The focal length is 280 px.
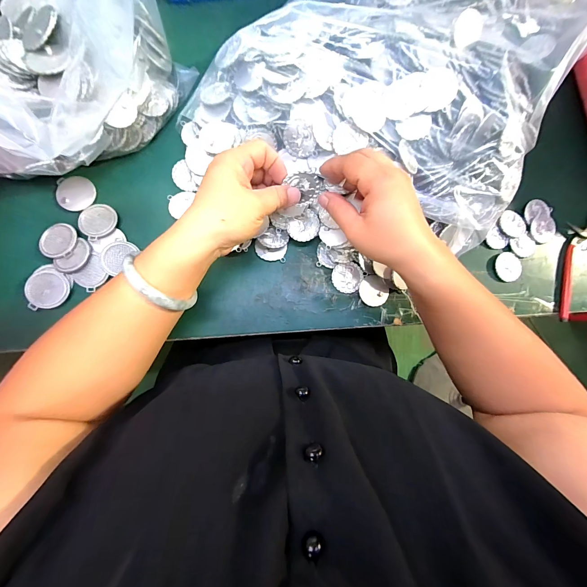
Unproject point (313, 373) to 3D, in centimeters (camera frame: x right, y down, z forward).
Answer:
(1.6, 6.5, 22.3)

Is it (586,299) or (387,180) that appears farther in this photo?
(586,299)

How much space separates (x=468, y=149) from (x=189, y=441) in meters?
0.38

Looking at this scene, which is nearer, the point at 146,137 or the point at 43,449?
the point at 43,449

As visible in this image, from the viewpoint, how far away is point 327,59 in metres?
0.29

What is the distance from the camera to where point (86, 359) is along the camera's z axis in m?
0.22

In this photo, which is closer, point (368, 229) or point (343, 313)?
point (368, 229)

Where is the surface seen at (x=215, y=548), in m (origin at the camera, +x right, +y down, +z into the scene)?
(-0.037, 0.119, 0.129)

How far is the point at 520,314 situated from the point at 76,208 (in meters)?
0.56

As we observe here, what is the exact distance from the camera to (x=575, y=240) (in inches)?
14.20

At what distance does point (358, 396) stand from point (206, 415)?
0.363 feet

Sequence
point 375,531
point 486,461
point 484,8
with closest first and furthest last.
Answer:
1. point 375,531
2. point 486,461
3. point 484,8

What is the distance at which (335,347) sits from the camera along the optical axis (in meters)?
0.35

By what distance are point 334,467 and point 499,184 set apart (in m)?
0.33

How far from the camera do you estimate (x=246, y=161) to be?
0.23m

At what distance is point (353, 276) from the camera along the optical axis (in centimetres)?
33.0

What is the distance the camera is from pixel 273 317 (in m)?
0.32

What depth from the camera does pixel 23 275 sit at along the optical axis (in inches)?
11.63

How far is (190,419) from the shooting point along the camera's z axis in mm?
179

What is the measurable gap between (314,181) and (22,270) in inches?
12.69

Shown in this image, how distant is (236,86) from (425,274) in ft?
0.92

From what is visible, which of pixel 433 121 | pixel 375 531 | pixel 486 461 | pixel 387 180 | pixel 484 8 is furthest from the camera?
pixel 484 8

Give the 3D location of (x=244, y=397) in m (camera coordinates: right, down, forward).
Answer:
(-0.035, 0.075, 0.199)
